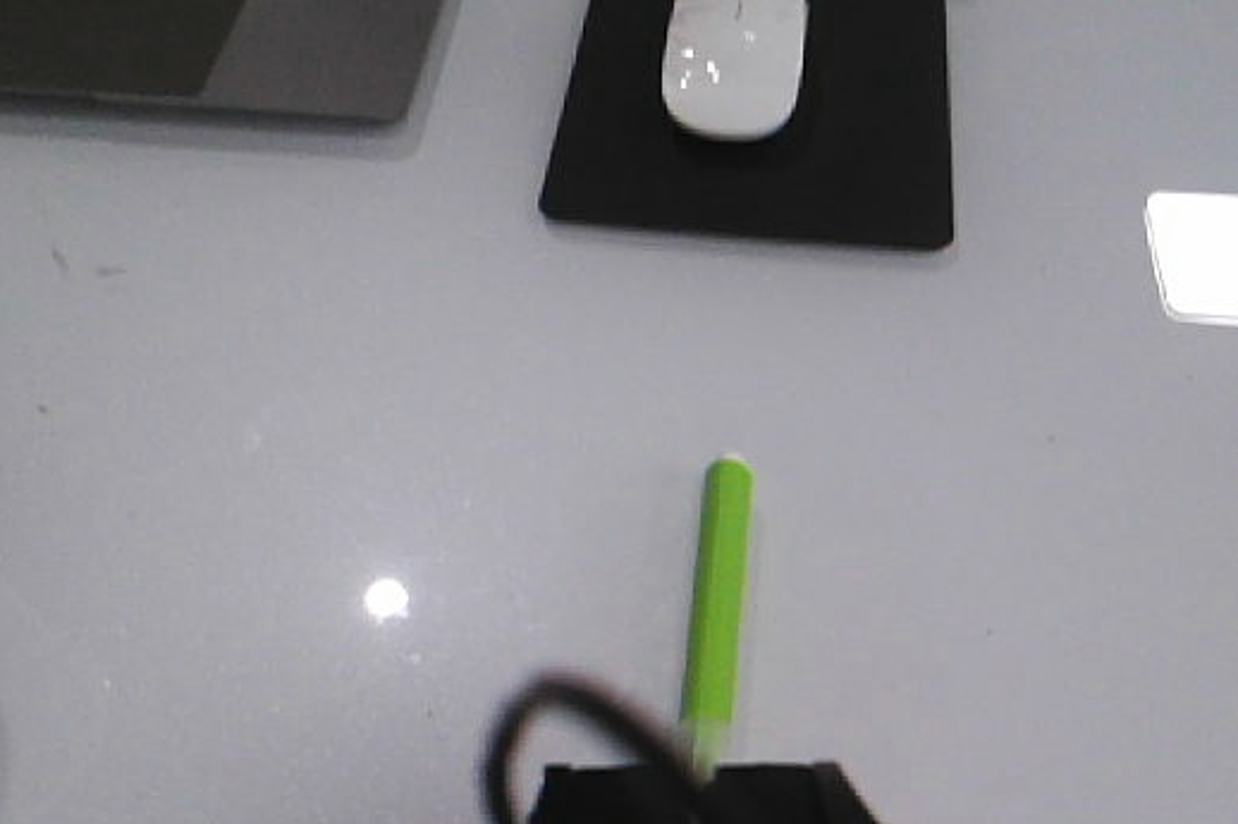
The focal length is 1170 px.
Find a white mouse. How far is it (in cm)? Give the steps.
Pixel: (732, 70)
Edges: (663, 66), (801, 66)
Size in the image = 801 − 663 = 138 px
Real size ≈ 5.7 cm
Distance = focal length × real size ÷ size in the image = 1170 × 5.7 ÷ 138 = 48.3 cm
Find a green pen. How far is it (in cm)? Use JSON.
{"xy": [725, 488], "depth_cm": 37.7}
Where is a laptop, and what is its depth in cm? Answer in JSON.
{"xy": [290, 53], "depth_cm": 50.5}
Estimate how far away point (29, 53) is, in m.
0.501
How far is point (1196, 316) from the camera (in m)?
0.442
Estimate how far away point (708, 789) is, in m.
0.114
